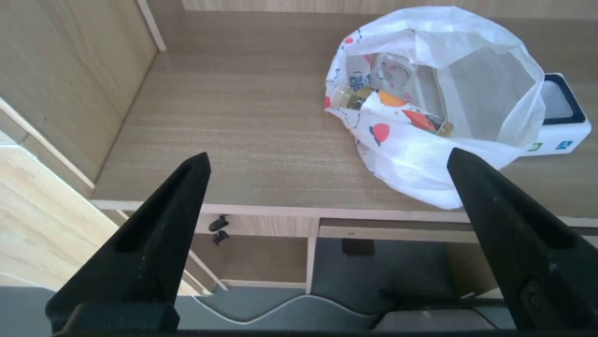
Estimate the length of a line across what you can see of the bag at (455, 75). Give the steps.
Real size ~ 25.9 cm
Endpoints: (361, 157), (508, 31)
Size in pixels = sqrt((508 - 361)**2 + (157 - 31)**2) = 194 px
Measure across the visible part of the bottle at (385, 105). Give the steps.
Real size ~ 17.4 cm
Endpoints: (334, 92), (451, 123)
Size in pixels = sqrt((451 - 334)**2 + (123 - 92)**2) = 121 px
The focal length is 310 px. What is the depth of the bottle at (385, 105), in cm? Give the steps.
Depth = focal length * real size / size in pixels = 310 * 17.4 / 121 = 44.6 cm
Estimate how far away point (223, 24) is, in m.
0.641
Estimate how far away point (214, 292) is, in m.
1.018
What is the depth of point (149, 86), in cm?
53.3
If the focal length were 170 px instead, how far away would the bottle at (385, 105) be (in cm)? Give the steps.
Depth = focal length * real size / size in pixels = 170 * 17.4 / 121 = 24.4 cm
